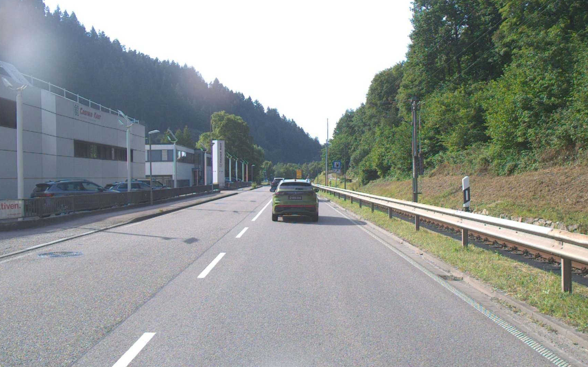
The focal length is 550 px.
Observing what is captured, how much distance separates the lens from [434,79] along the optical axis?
7112 centimetres

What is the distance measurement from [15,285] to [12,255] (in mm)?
3277

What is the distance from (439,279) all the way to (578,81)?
86.0 ft

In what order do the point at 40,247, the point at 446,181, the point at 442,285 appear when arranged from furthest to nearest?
1. the point at 446,181
2. the point at 40,247
3. the point at 442,285

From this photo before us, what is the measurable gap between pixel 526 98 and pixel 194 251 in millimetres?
27758

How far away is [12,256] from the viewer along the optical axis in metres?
10.6

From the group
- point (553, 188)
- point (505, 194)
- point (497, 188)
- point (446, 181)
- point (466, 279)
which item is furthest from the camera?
point (446, 181)

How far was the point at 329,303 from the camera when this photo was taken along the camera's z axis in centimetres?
701

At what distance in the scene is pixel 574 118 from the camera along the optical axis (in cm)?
2962

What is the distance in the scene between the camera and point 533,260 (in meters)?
9.34

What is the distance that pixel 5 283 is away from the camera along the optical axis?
7.84m

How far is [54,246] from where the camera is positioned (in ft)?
39.8

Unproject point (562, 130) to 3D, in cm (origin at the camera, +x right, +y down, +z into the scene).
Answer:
(1412, -264, 2881)

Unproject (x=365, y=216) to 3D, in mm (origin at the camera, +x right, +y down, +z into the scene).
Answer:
(2754, 1210, 21269)

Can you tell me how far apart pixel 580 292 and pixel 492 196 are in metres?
25.8

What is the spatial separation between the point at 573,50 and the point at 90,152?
115 feet

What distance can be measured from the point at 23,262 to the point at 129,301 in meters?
4.19

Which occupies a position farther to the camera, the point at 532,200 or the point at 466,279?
the point at 532,200

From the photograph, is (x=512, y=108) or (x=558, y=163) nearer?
(x=558, y=163)

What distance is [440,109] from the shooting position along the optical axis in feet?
164

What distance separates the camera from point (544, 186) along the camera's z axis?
2598cm

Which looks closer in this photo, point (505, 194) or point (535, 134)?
point (505, 194)

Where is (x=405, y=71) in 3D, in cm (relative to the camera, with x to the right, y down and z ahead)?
(1593, -1524, 7858)
